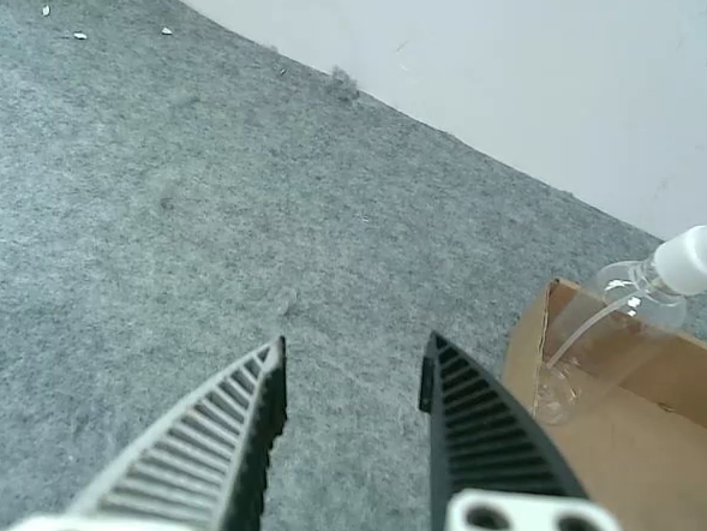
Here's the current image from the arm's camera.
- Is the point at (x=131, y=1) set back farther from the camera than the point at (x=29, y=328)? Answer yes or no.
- yes
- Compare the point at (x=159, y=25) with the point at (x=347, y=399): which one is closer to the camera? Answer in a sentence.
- Between the point at (x=159, y=25) and the point at (x=347, y=399), the one more in the foreground is the point at (x=347, y=399).
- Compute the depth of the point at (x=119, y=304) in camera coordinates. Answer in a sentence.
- The camera depth at the point at (x=119, y=304) is 0.254 meters.
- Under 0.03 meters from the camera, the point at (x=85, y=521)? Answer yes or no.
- no
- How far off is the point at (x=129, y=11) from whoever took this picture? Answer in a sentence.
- In camera coordinates, the point at (x=129, y=11) has a depth of 0.403 meters.
